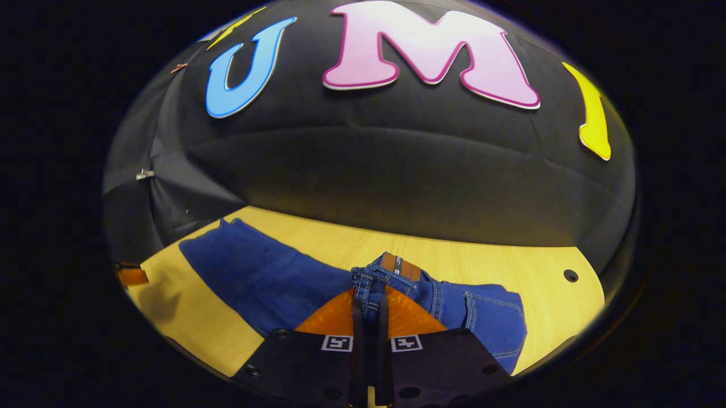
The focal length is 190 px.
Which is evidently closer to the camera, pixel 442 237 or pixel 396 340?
pixel 396 340

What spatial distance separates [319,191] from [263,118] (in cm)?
22.4

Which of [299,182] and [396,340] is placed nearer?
[396,340]

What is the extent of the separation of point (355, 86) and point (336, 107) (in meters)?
0.051

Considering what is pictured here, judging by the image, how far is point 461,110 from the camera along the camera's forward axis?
20.9cm

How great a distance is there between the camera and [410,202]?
340 mm

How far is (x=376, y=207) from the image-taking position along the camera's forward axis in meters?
0.373

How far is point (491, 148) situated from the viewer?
226 mm

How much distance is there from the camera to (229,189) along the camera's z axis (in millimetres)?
497

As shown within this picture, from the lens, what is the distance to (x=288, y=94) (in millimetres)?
247

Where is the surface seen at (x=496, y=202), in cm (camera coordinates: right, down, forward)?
(25.2, -1.3, 27.9)

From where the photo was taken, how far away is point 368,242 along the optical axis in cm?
38.1

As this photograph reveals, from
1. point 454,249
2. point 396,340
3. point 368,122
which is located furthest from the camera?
point 454,249

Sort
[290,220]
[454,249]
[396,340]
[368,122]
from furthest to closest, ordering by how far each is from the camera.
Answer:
[290,220]
[454,249]
[368,122]
[396,340]

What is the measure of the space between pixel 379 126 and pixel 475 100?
16.7 cm

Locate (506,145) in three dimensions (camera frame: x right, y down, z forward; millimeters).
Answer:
(235, -117, 215)

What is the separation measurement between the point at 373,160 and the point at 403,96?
136mm

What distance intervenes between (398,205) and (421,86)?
252 millimetres

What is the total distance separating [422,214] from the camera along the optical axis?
13.84 inches

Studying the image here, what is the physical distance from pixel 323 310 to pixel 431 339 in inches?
2.63

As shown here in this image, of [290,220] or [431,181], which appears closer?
[431,181]

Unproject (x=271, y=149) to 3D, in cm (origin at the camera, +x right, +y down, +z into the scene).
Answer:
(-20.0, -14.5, 33.7)

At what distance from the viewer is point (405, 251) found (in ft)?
1.142
